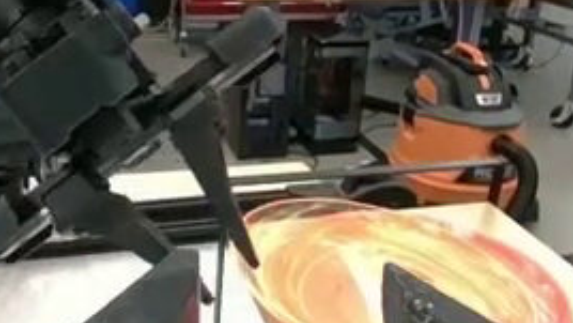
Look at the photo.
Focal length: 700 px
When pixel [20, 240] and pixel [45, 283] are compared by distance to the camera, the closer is pixel [20, 240].
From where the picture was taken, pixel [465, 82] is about 2.36m away.
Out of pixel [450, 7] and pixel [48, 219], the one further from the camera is pixel [450, 7].
